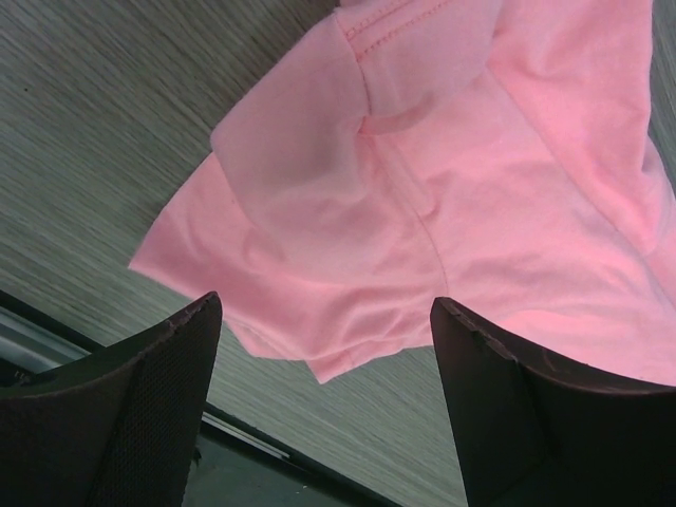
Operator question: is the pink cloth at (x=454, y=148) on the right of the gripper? yep
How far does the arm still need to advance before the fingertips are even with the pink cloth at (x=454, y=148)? About 8.6cm along the axis.
